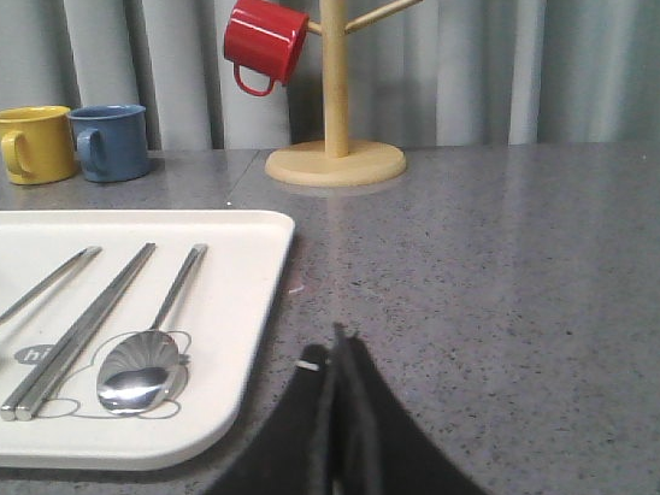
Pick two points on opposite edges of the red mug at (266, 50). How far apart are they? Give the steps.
Actual size ~ 7.2 cm
Opposite edges: (224, 36), (296, 60)
Size in the image = sqrt((296 - 224)**2 + (60 - 36)**2) = 76 px
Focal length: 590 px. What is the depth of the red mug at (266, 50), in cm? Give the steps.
Depth = focal length * actual size / size in the image = 590 * 7.2 / 76 = 55.9 cm
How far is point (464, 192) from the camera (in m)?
0.54
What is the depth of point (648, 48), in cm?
65.6
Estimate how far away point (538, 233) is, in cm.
44.4
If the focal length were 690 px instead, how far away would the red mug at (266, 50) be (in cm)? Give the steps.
Depth = focal length * actual size / size in the image = 690 * 7.2 / 76 = 65.4 cm
